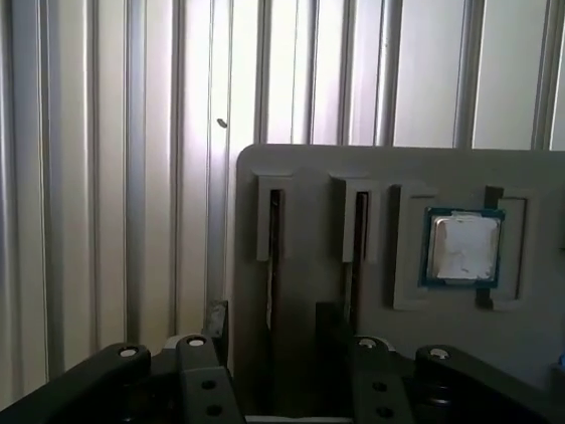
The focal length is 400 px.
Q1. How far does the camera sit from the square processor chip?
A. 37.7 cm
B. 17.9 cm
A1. B

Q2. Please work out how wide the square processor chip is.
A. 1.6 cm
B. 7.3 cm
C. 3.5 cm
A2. C

